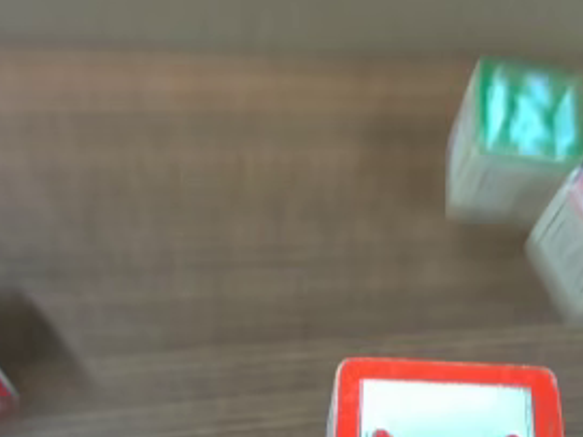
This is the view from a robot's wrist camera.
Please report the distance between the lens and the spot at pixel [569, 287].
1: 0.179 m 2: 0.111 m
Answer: 1
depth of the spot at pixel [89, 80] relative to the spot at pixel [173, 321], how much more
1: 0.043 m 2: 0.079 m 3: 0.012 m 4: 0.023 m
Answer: 1
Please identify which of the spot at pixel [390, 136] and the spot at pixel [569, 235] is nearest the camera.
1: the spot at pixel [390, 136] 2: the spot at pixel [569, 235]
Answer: 2
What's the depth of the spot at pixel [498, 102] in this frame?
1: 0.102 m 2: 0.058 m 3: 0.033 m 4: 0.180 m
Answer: 4
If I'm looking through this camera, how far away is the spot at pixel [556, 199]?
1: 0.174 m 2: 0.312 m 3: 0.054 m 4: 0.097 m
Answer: 1
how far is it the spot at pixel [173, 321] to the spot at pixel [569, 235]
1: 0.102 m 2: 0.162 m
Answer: 1
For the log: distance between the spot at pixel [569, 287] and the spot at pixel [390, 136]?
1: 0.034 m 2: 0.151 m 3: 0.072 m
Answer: 3
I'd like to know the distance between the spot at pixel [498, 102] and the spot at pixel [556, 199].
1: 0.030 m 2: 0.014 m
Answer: 1
